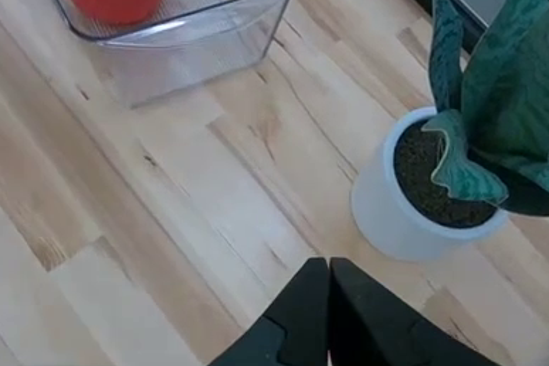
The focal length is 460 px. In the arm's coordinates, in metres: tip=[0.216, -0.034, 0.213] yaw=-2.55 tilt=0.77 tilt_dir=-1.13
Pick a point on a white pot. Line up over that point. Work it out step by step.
White pot: pixel (402, 233)
Where the gripper would land: (257, 352)
Offset right in the image: about 0.093 m
Offset up in the image: about 0.075 m
Image right, in the arm's axes = (cos(yaw), sin(yaw)) = (cos(-2.55), sin(-2.55)) = (-0.830, -0.558)
Image up, in the arm's axes = (-sin(yaw), cos(yaw)) = (0.558, -0.830)
Move = offset right * image right + offset up * image up = 0.093 * (-0.830, -0.558) + 0.075 * (0.558, -0.830) = (-0.035, -0.114) m
Target = tip + move = (0.216, -0.034) + (-0.035, -0.114) = (0.181, -0.148) m
Length of the move = sqrt((-0.035)^2 + (-0.114)^2) = 0.119 m
Lined up to begin with (within 0.02 m)? 0.119 >= 0.02, so no
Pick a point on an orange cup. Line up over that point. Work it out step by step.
Orange cup: pixel (118, 3)
Where the gripper would land: (257, 352)
Offset right in the image: about -0.120 m
Offset up in the image: about 0.257 m
Image right, in the arm's axes = (cos(yaw), sin(yaw)) = (cos(-2.55), sin(-2.55)) = (-0.830, -0.558)
Image up, in the arm's axes = (-sin(yaw), cos(yaw)) = (0.558, -0.830)
Move = offset right * image right + offset up * image up = -0.120 * (-0.830, -0.558) + 0.257 * (0.558, -0.830) = (0.243, -0.146) m
Target = tip + move = (0.216, -0.034) + (0.243, -0.146) = (0.459, -0.180) m
Length of the move = sqrt(0.243^2 + (-0.146)^2) = 0.283 m
Lined up to begin with (within 0.02 m)? 0.283 >= 0.02, so no
